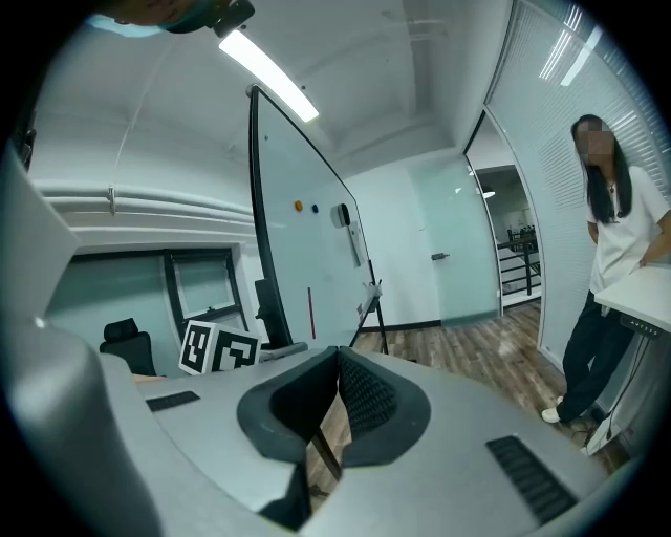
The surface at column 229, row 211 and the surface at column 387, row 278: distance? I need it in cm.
I'd say 229.4 cm.
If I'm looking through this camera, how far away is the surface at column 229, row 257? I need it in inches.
Close to 83.7 in.
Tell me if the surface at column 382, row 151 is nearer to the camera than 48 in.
nope
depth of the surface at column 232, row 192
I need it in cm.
It's about 195.8 cm away.
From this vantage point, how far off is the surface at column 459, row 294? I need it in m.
Its depth is about 1.857 m.
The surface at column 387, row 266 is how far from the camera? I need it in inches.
About 89.5 in from the camera.
